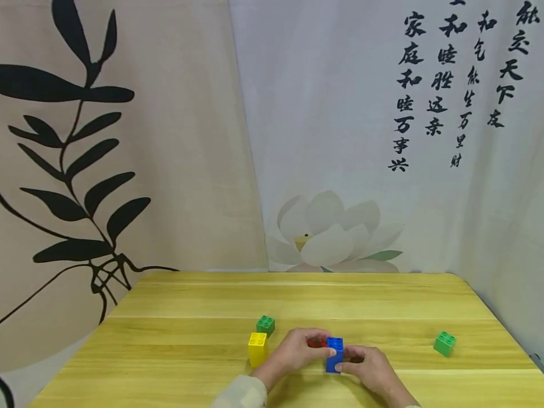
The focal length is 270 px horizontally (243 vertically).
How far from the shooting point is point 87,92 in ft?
2.037

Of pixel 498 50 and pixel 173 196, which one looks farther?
pixel 173 196

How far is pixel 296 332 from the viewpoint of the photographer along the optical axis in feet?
1.708

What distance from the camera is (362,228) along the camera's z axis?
751 mm

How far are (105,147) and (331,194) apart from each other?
0.550 metres

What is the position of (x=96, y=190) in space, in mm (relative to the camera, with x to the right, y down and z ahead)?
(-409, -36, 701)

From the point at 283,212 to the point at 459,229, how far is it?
512 mm

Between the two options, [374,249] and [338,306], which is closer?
[338,306]

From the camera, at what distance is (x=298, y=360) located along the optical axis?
473mm

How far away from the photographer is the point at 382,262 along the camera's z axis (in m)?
0.815

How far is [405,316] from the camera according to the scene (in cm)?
66.2

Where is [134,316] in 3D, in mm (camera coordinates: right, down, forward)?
(-336, 311, 726)

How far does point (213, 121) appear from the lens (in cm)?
62.3

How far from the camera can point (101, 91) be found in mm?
625

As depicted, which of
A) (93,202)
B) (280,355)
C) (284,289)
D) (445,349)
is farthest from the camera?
(284,289)

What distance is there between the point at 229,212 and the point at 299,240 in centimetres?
21.8

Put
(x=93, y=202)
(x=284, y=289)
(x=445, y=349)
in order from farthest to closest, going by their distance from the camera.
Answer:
(x=284, y=289) → (x=93, y=202) → (x=445, y=349)

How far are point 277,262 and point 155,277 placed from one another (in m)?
0.368

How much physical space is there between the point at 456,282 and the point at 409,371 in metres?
0.386

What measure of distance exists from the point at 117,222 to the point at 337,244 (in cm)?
59.5

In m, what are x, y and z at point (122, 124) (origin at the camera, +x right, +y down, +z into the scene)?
(-0.336, -0.203, 0.669)

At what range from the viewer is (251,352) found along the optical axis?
546mm
